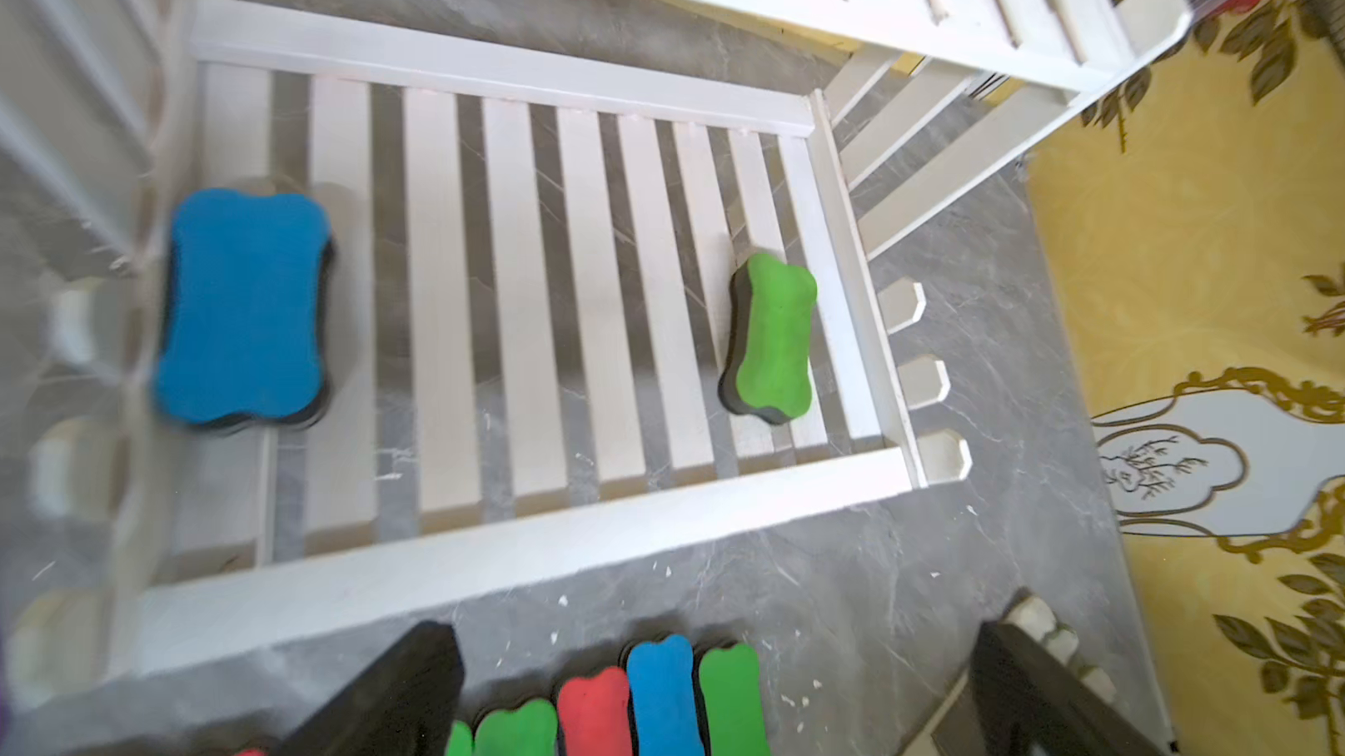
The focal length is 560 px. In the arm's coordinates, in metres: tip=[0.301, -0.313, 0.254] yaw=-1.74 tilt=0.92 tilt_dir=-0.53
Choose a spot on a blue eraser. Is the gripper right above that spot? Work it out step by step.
Blue eraser: pixel (251, 247)
Where the gripper would land: (516, 597)
Offset right in the picture: about -0.111 m
Offset up in the picture: about 0.102 m
Picture right, in the arm's axes = (cos(yaw), sin(yaw)) = (cos(-1.74), sin(-1.74)) = (-0.168, -0.986)
Picture up, in the arm's axes = (-sin(yaw), cos(yaw)) = (0.986, -0.168)
Move = offset right * picture right + offset up * picture up = -0.111 * (-0.168, -0.986) + 0.102 * (0.986, -0.168) = (0.119, 0.092) m
New position = tip + move = (0.301, -0.313) + (0.119, 0.092) = (0.420, -0.221) m
Distance to move = sqrt(0.119^2 + 0.092^2) = 0.150 m
Lined up (within 0.02 m)? 0.150 >= 0.02, so no
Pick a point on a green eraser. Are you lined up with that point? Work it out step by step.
Green eraser: pixel (767, 390)
Where the gripper would land: (516, 597)
Offset right in the picture: about 0.075 m
Offset up in the picture: about 0.080 m
Picture right, in the arm's axes = (cos(yaw), sin(yaw)) = (cos(-1.74), sin(-1.74)) = (-0.168, -0.986)
Picture up, in the arm's axes = (-sin(yaw), cos(yaw)) = (0.986, -0.168)
Move = offset right * picture right + offset up * picture up = 0.075 * (-0.168, -0.986) + 0.080 * (0.986, -0.168) = (0.066, -0.087) m
New position = tip + move = (0.301, -0.313) + (0.066, -0.087) = (0.367, -0.400) m
Distance to move = sqrt(0.066^2 + (-0.087)^2) = 0.109 m
Lined up (within 0.02 m)? 0.109 >= 0.02, so no
